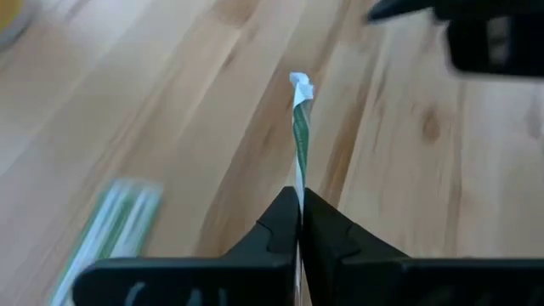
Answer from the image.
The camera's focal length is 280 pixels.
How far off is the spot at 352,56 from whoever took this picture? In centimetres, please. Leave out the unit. 29.1
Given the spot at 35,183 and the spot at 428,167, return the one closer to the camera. spot at 35,183
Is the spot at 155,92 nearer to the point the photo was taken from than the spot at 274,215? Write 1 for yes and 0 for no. 0
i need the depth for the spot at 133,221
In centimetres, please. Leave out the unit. 19.3
